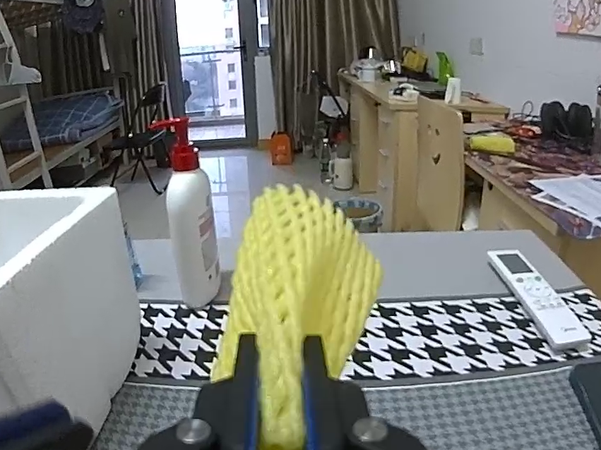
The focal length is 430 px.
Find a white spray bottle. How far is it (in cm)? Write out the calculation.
Pixel: (190, 190)
Endpoints: (168, 215), (212, 208)
Span in the image = √((212 − 168)² + (215 − 208)²) = 45 px
Actual span ≈ 4.5 cm
Distance = focal length × actual span / span in the image = 430 × 4.5 / 45 = 43.0 cm
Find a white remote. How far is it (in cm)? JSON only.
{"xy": [558, 324], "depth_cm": 36.2}
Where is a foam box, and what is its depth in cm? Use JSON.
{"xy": [9, 305], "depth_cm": 20.8}
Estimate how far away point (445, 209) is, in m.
1.166
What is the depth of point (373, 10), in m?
3.340
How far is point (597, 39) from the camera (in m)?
1.017
